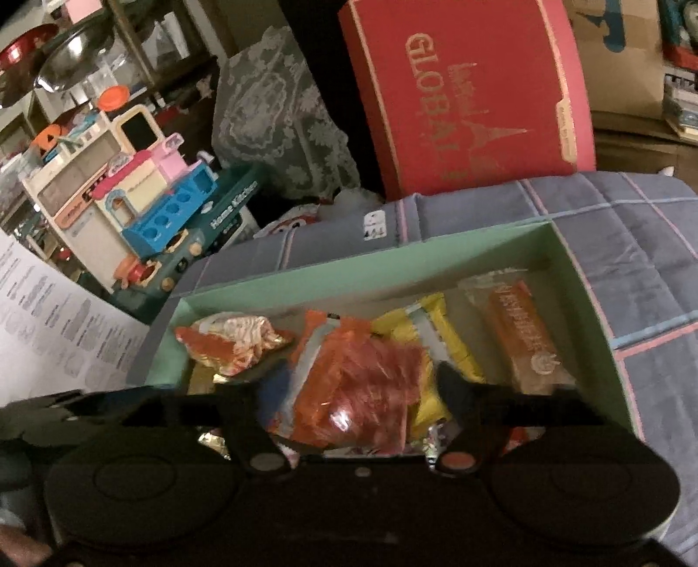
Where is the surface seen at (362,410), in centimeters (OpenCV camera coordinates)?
(0.1, 8.5, 21.3)

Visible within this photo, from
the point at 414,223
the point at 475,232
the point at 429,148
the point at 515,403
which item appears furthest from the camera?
the point at 429,148

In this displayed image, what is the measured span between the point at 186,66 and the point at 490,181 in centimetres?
111.3

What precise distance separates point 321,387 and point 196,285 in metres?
0.32

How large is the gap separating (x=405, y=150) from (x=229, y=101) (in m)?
0.77

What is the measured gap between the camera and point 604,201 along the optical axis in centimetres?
28.6

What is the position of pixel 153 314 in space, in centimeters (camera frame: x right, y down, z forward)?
(-45.2, 5.7, 59.9)

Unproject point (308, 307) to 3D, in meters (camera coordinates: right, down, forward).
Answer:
(-0.052, 0.019, 0.316)

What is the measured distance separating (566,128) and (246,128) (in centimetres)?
83.5

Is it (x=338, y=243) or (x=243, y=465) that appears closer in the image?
(x=243, y=465)

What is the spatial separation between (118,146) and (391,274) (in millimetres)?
847

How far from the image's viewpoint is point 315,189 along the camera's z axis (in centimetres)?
90.8

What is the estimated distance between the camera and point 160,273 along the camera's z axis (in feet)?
2.06

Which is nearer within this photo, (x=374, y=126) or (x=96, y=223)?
(x=374, y=126)

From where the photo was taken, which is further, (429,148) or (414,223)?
(429,148)

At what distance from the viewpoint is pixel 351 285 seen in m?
0.29

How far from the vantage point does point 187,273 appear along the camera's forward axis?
19.33 inches

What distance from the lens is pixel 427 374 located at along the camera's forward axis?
21.4cm

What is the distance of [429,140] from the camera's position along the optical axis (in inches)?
16.87

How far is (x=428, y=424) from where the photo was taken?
19.8 cm

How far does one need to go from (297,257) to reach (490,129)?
31.9cm

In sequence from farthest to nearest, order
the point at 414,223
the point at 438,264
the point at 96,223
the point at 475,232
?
the point at 96,223, the point at 414,223, the point at 438,264, the point at 475,232

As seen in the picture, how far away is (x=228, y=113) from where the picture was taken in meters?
0.88
